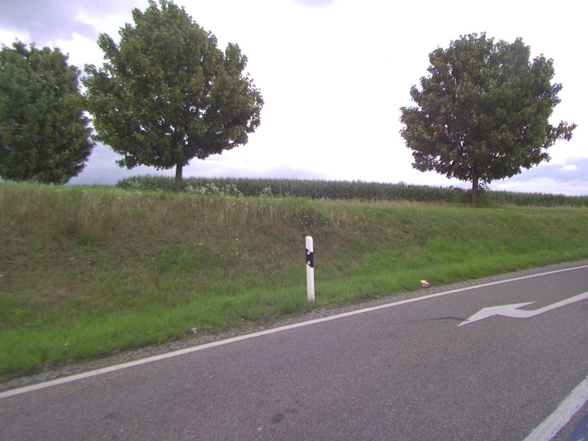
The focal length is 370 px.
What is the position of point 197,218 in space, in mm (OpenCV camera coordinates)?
(-2314, -37, 9138)

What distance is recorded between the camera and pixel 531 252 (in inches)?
480

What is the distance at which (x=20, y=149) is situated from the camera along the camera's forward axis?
2927 cm

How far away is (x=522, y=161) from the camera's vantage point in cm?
2252

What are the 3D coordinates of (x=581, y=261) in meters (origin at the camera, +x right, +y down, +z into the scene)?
(8.20, 1.12, 10.36)

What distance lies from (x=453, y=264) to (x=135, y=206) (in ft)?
25.8

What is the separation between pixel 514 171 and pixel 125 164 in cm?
2152

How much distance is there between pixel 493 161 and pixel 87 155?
106 ft

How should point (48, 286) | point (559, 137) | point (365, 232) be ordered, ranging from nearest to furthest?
point (48, 286) → point (365, 232) → point (559, 137)

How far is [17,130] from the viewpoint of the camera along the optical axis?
29.2 meters

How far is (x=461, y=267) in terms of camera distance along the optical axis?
27.8 feet

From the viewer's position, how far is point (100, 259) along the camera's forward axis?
7.14 metres

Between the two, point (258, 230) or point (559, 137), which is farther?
point (559, 137)

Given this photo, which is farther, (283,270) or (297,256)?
(297,256)

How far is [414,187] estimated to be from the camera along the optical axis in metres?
34.1

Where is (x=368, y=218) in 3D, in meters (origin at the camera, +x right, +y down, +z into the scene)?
(2.39, -0.06, 11.91)

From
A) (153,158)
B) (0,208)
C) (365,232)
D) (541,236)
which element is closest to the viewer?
(0,208)

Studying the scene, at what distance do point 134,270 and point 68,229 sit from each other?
5.15ft

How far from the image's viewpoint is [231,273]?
7752 mm

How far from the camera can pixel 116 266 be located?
713 cm

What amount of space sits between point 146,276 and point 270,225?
11.7ft

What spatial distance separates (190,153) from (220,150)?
2.52m

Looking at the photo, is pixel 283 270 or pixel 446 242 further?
pixel 446 242
